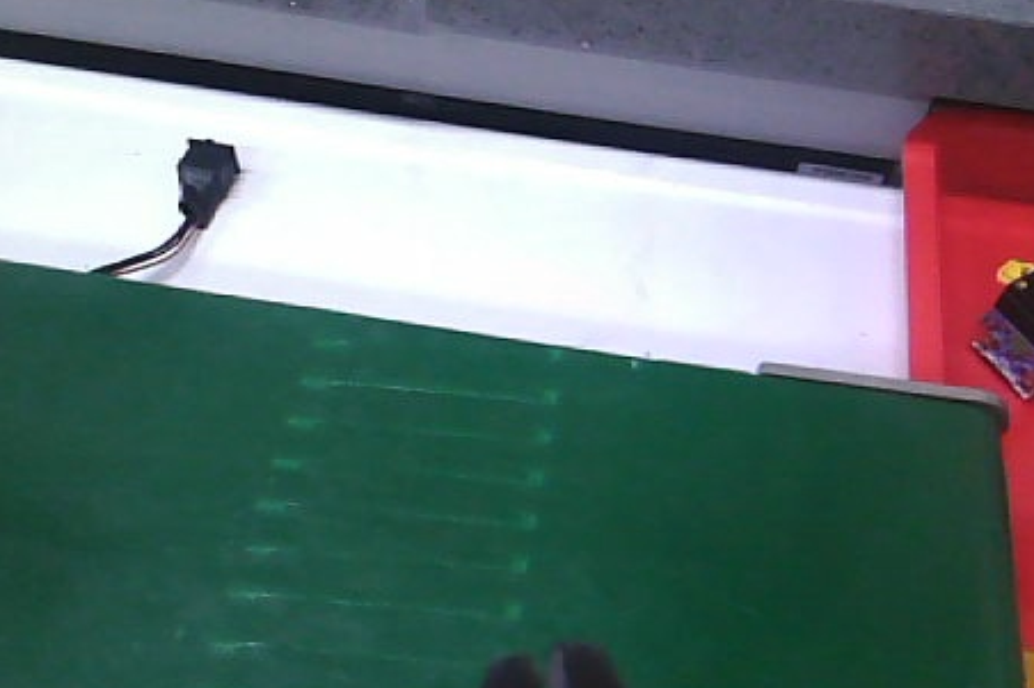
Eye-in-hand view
1. To get the red tray at pixel column 989, row 172 out of the picture by the longest sideways route, do I slide it left or right?
a: left
b: right
a
2. Viewed in portrait after an anticlockwise quarter-turn, does the red tray at pixel column 989, row 172 lie toward the top or bottom?
a: top
b: bottom
a
